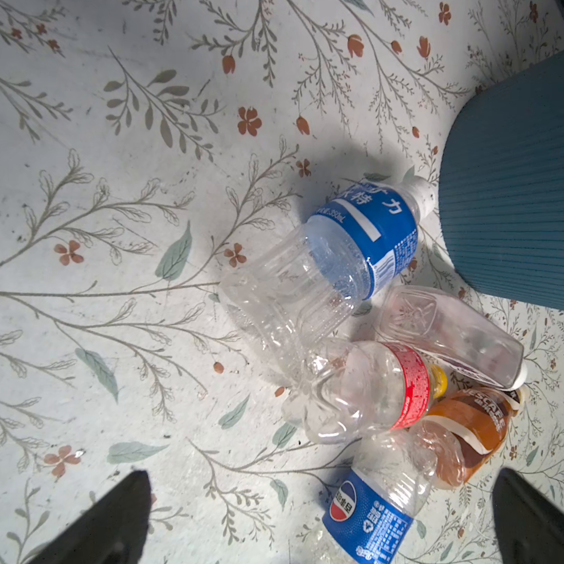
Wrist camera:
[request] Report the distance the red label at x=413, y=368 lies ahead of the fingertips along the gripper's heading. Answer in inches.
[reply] About 5.4 inches
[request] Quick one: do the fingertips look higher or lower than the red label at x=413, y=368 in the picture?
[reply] Lower
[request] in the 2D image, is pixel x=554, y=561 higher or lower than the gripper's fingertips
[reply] Lower
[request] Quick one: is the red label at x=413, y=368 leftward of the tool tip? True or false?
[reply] False
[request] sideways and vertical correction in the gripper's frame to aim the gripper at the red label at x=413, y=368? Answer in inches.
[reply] Right: 2.8 inches / down: 2.7 inches
